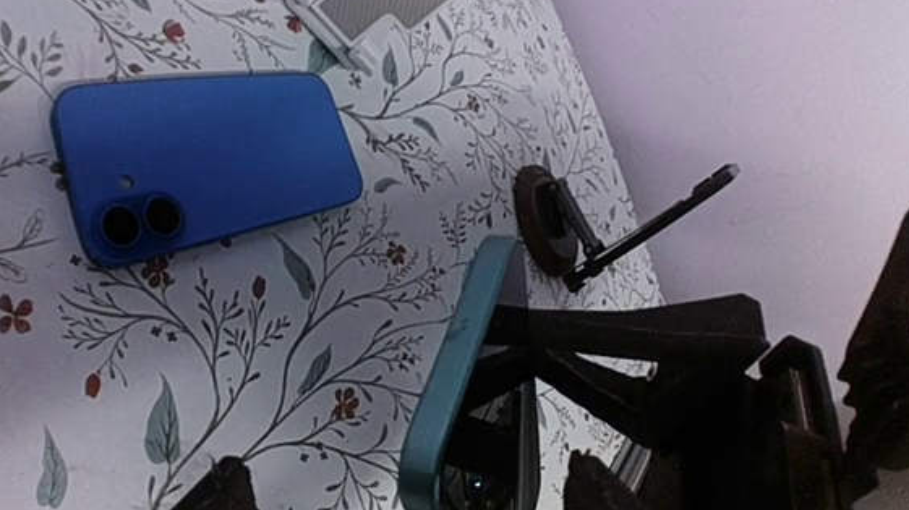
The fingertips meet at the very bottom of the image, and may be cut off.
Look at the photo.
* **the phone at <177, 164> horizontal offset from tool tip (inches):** 3.6 left
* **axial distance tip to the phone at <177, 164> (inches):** 5.1
